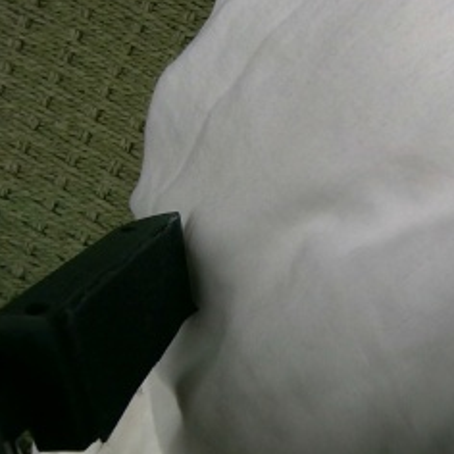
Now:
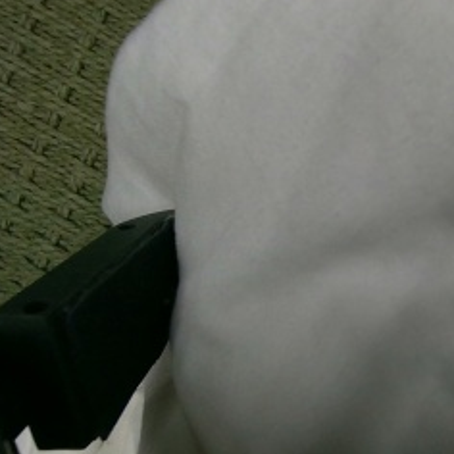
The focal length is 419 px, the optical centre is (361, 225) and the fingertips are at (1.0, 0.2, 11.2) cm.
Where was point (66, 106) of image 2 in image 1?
[96, 125]
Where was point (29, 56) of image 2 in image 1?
[66, 84]
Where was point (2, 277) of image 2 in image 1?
[37, 274]
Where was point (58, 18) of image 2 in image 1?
[91, 51]
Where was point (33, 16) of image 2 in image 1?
[70, 50]
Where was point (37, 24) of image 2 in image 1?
[73, 56]
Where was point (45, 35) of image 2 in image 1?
[79, 66]
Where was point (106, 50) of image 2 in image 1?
[131, 78]
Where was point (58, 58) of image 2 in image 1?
[90, 85]
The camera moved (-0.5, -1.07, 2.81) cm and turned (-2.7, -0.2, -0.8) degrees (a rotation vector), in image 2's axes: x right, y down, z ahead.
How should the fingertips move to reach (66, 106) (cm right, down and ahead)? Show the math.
Match in image 1: (96, 125)
Lens distortion: small
Corrected for the turn = (96, 125) rotated by (2.7, 0.2, 0.8) degrees = (96, 100)
Shift in x = 96 - 66 = 30 px
Pixels from centre = 96 - 361 = -265 px
Depth = (focal length * move right - pixels from centre * move ahead) / shift = (419 * (-0.5) - (-265) * 2.81) / 30 = (-209.5 - (-744.65)) / 30 = 535.15 / 30 = 17.8 cm
Right of the camera: about -12.7 cm
Down from the camera: about -5.1 cm
Offset = (right, down, depth) - fingertips = (-12.7, -5.1, 17.8) - (1.0, 0.2, 11.2) = (-13.7, -5.3, 6.6) cm
Would the fingertips close on that exact spot? no
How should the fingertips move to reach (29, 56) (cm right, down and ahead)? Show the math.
Match in image 1: (66, 84)
Lens distortion: small
Corrected for the turn = (66, 84) rotated by (2.7, 0.2, 0.8) degrees = (65, 58)
Shift in x = 65 - 29 = 36 px
Pixels from centre = 65 - 361 = -296 px
Depth = (focal length * move right - pixels from centre * move ahead) / shift = (419 * (-0.5) - (-296) * 2.81) / 36 = (-209.5 - (-831.76)) / 36 = 622.26 / 36 = 17.3 cm
Right of the camera: about -13.9 cm
Down from the camera: about -7.0 cm
Offset = (right, down, depth) - fingertips = (-13.9, -7.0, 17.3) - (1.0, 0.2, 11.2) = (-14.9, -7.2, 6.1) cm
Would the fingertips close on that exact spot? no
